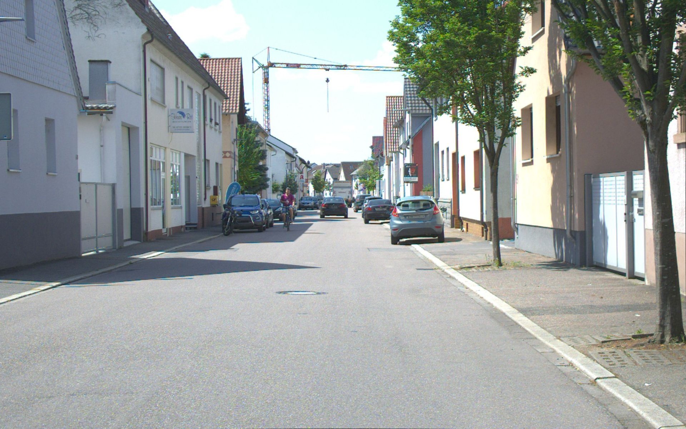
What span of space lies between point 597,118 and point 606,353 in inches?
491

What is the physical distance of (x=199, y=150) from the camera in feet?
173

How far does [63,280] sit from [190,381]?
13016mm

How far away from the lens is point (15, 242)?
81.1 ft

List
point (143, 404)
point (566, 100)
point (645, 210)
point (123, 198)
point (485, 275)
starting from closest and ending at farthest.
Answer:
point (143, 404) → point (645, 210) → point (485, 275) → point (566, 100) → point (123, 198)

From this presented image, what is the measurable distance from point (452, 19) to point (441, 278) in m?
4.91

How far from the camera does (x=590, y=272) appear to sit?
881 inches

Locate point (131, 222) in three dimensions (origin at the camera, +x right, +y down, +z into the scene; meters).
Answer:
(-6.13, 0.36, 35.83)

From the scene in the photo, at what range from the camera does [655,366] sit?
10.4m

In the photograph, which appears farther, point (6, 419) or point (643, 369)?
point (643, 369)

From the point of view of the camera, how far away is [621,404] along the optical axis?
9039mm

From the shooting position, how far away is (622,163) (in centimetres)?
2344

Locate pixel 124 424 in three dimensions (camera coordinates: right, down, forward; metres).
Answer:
(-1.42, 1.40, 8.03)

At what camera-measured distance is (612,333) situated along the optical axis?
12947mm

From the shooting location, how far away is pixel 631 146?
76.9 ft

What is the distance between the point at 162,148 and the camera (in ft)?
140

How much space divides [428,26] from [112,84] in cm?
1524

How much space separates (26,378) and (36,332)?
12.6 feet

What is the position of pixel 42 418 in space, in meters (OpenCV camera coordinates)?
(-2.02, 1.40, 8.30)

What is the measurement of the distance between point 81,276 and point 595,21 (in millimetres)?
13831

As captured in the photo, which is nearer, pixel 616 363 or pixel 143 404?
pixel 143 404

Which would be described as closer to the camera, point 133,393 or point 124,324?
point 133,393

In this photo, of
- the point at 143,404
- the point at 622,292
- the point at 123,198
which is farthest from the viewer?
the point at 123,198
